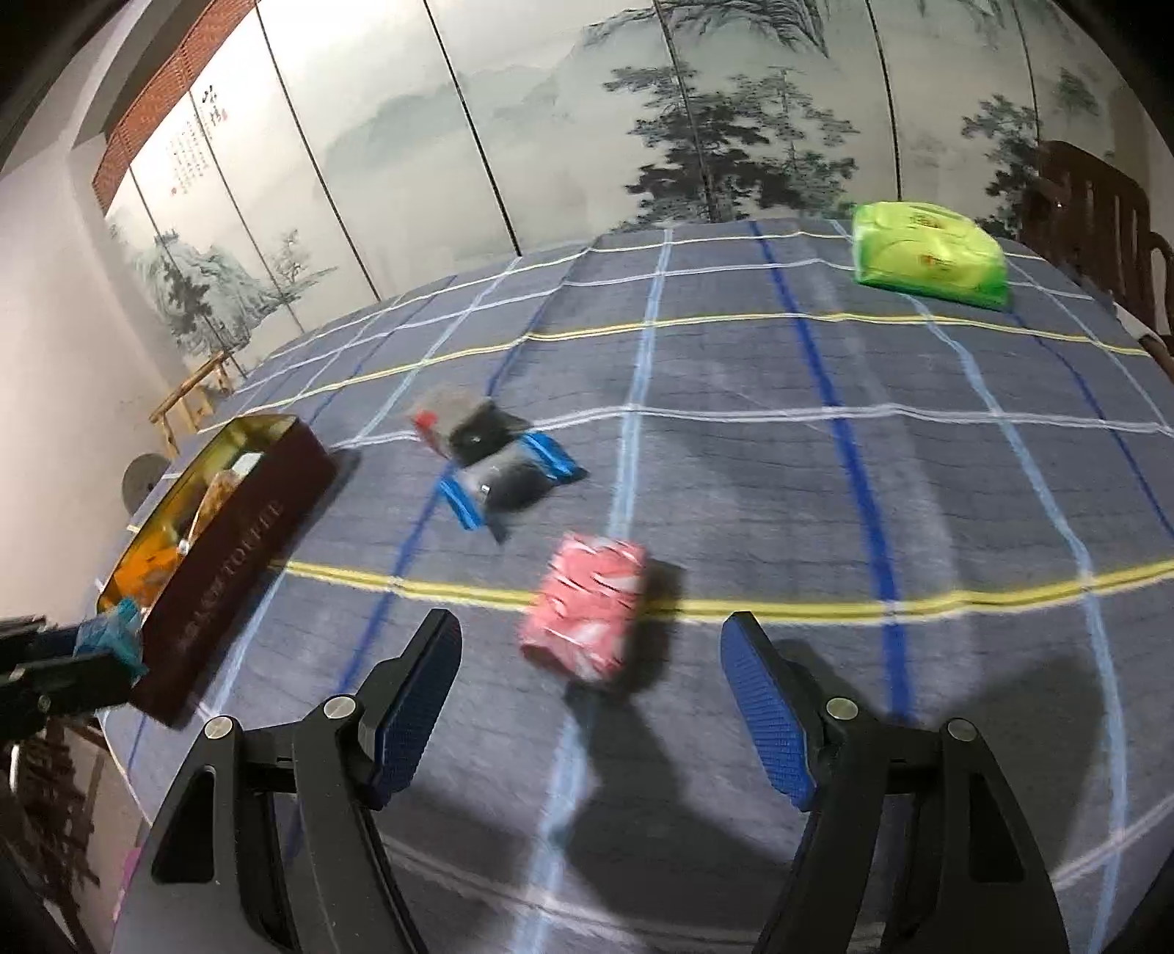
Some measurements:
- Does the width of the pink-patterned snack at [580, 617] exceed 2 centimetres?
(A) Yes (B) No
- A
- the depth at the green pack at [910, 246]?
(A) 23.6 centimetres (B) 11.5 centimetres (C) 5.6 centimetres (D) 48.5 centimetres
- A
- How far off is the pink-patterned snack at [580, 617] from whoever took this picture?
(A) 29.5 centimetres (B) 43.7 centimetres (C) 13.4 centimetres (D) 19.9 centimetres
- C
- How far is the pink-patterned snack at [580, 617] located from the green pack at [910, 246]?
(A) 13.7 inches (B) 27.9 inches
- A
